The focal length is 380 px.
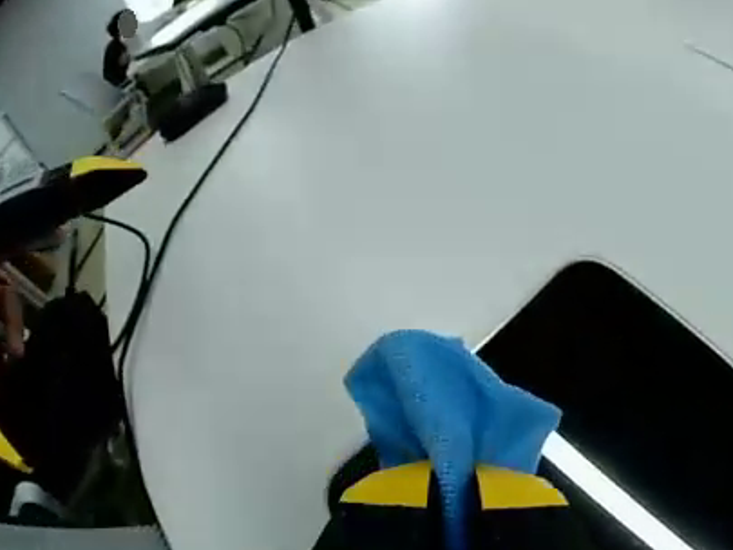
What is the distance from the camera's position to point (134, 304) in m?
0.243

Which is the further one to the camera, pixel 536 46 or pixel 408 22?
pixel 408 22

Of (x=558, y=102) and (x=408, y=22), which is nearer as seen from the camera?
(x=558, y=102)

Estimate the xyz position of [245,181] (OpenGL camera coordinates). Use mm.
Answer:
(-97, 73, -284)

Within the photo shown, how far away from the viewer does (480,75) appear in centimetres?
27.3

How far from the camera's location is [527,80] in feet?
0.826

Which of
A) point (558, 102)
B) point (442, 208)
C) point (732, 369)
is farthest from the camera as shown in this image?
point (558, 102)

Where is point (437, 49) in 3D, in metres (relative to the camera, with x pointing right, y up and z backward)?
(0.059, 0.222, -0.324)

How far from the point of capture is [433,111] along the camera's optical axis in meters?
0.258

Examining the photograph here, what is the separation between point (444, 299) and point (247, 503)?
0.132 metres

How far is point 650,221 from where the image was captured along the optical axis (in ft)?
0.499

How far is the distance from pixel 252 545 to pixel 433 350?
0.121 meters

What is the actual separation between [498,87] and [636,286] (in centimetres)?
19.2

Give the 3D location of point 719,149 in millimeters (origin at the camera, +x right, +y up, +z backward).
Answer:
(225, 90, -160)

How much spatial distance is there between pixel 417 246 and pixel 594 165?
4.49 inches

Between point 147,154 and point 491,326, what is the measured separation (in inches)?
18.68

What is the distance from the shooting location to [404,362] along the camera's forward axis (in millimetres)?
123

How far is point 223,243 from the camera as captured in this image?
0.818 feet

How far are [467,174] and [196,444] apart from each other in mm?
210

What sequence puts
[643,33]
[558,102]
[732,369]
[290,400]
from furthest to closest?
[643,33] > [558,102] > [290,400] > [732,369]

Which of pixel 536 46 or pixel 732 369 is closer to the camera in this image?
pixel 732 369

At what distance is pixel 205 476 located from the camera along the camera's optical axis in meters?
0.159

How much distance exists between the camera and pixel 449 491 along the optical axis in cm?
8.9
